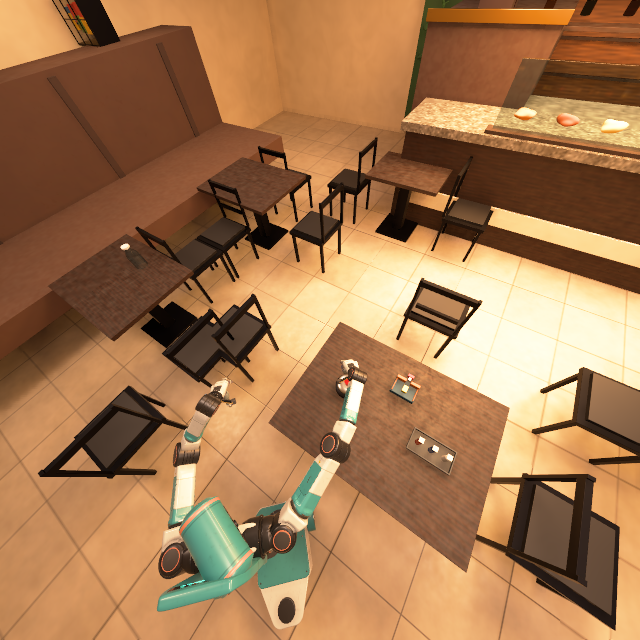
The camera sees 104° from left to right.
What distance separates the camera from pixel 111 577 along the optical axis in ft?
5.501

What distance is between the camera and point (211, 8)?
3928 mm

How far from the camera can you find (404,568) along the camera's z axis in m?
1.607

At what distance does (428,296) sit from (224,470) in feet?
7.239

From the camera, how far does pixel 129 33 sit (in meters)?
3.315

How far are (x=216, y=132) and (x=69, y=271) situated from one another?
9.900 ft

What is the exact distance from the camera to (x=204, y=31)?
3982 millimetres

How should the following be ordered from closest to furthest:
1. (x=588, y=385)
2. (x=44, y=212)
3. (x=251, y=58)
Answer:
1. (x=588, y=385)
2. (x=44, y=212)
3. (x=251, y=58)

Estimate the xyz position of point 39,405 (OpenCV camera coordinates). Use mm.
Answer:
(-2679, 816, 2364)

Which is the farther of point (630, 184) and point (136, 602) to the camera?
point (630, 184)

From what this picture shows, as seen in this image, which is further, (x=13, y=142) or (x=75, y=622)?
(x=13, y=142)

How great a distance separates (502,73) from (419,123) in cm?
88.7

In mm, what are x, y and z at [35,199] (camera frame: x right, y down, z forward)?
(-3124, -1323, 2718)

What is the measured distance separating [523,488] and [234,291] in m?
2.985

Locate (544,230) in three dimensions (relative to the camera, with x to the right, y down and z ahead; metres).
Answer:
(2.359, -0.941, 2.602)

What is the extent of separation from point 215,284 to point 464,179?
121.51 inches

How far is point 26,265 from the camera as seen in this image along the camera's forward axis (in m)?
2.431

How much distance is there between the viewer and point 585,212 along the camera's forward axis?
2.349 m

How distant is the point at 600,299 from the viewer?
8.466ft

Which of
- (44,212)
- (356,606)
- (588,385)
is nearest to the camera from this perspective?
(356,606)

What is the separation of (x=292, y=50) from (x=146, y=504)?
7.415m

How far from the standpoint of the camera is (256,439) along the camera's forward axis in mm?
2078

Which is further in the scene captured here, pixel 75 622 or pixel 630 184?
pixel 630 184
